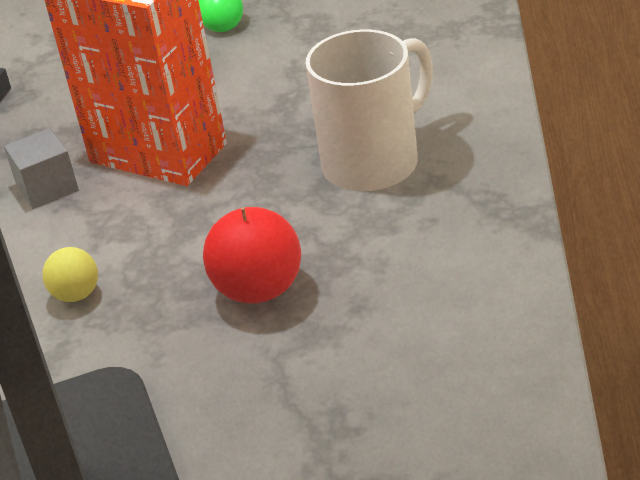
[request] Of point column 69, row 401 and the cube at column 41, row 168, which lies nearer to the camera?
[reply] Point column 69, row 401, it seems.
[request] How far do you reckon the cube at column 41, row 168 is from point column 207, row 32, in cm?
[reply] Roughly 26.4 centimetres in a straight line.
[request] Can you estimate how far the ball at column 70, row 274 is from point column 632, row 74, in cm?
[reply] I'd say 160.7 centimetres.
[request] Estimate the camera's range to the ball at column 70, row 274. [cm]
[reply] I'd estimate 100.4 centimetres.
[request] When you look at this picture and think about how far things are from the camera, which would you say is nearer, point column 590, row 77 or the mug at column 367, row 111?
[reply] Looks like the mug at column 367, row 111.
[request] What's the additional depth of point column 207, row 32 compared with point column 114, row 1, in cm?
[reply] Point column 207, row 32 sits 27.2 centimetres further back.
